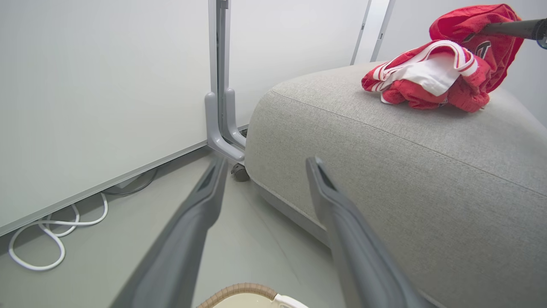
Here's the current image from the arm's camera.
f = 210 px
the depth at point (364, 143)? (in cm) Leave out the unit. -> 31.0
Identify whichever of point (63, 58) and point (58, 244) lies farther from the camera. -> point (58, 244)
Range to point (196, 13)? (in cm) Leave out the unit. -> 50.3
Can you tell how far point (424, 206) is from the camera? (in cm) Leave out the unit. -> 27.1
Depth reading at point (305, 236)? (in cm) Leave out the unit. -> 52.0
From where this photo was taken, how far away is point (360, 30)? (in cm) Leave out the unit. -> 128.9
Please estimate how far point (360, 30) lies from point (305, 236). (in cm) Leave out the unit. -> 132.2
